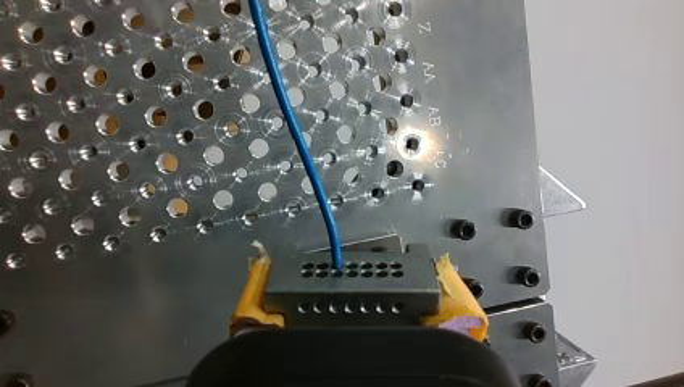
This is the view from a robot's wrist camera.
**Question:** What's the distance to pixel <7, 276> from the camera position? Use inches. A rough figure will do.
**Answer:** about 8 in

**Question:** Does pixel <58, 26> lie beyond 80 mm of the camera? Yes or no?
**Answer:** yes

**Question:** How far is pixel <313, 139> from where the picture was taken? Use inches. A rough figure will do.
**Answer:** about 9 in

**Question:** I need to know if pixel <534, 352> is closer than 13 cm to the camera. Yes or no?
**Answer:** no

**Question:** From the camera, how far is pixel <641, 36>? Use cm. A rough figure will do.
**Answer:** about 27 cm

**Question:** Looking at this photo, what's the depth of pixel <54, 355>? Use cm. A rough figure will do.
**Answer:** about 22 cm

